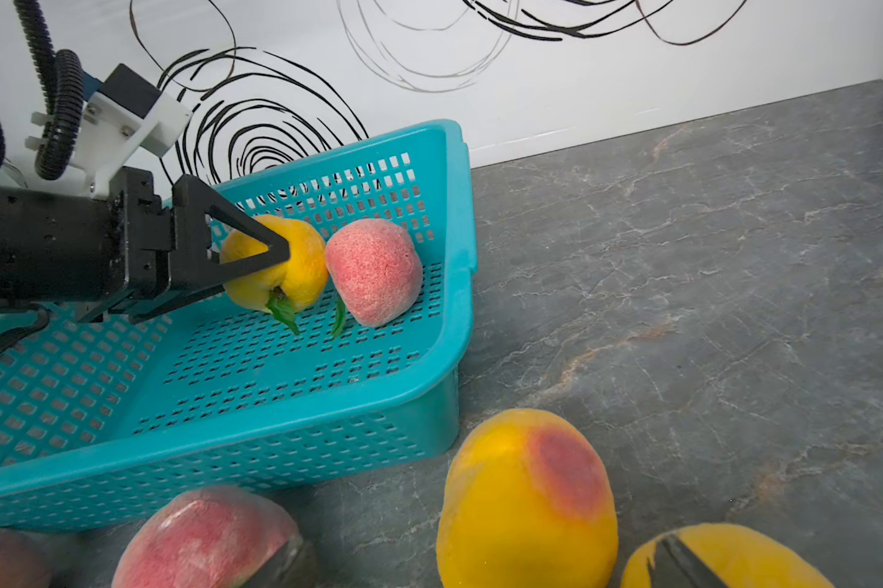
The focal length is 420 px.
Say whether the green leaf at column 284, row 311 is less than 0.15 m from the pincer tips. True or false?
False.
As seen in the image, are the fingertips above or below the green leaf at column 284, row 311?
Below.
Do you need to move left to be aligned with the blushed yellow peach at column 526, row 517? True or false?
False.
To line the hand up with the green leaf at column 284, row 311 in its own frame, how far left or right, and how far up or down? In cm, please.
16.6 left; 8.9 down
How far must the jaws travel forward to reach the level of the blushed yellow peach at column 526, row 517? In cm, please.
3.4
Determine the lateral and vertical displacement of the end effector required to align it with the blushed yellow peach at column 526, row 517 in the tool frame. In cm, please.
1.4 right; 4.9 down
